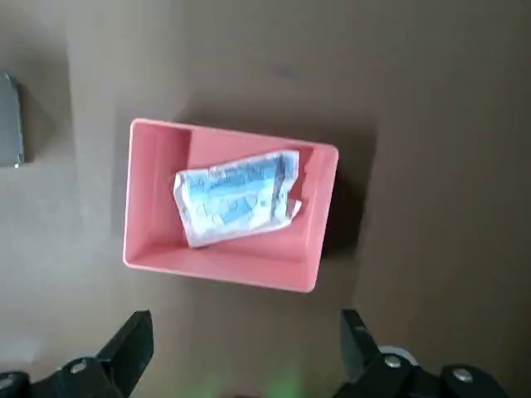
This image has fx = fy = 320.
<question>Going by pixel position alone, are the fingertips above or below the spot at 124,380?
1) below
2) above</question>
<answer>2</answer>
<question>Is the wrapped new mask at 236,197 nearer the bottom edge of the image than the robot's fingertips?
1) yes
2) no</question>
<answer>2</answer>
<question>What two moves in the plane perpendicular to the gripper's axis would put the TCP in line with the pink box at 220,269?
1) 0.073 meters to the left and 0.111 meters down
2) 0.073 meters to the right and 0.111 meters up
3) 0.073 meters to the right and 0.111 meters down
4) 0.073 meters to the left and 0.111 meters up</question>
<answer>1</answer>
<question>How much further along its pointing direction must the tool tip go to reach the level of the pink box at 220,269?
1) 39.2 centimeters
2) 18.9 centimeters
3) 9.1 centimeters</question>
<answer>1</answer>
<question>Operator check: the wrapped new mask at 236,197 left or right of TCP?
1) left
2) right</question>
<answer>1</answer>
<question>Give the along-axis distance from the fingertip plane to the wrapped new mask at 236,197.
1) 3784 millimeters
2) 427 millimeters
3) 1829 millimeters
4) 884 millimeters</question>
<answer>2</answer>
